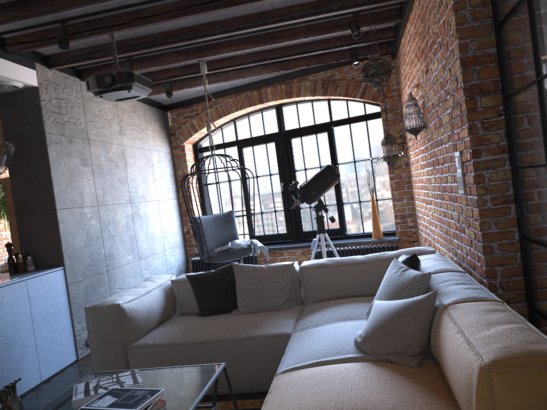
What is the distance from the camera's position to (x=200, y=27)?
399cm

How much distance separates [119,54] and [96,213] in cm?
159

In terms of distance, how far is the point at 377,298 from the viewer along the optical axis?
8.96 feet

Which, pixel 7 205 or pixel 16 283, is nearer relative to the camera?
pixel 16 283

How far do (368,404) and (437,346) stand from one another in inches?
17.9

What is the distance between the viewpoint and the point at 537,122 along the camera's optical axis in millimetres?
2145

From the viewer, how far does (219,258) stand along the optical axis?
486cm

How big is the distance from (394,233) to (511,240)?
3267 millimetres

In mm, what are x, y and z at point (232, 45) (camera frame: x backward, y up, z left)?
(-4478, 1536, 386)

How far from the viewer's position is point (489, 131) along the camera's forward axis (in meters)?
2.56

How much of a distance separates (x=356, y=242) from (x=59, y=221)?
10.9 ft

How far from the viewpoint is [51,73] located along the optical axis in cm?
430

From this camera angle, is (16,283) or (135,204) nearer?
(16,283)

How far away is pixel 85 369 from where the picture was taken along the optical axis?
12.8 ft

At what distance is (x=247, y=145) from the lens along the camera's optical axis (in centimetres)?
672

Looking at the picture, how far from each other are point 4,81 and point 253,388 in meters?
3.08

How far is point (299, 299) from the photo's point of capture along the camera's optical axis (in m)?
3.68

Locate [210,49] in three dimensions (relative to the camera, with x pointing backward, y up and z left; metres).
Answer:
(-4.52, 1.51, 0.60)

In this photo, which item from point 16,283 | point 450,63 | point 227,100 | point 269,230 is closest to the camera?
point 450,63

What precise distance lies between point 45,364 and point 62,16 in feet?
8.79

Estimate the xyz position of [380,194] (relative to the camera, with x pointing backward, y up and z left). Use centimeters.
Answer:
(-4311, 123, -975)

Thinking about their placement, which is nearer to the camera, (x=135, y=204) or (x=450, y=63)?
(x=450, y=63)

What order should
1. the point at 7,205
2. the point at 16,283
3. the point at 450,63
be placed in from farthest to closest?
the point at 7,205
the point at 16,283
the point at 450,63
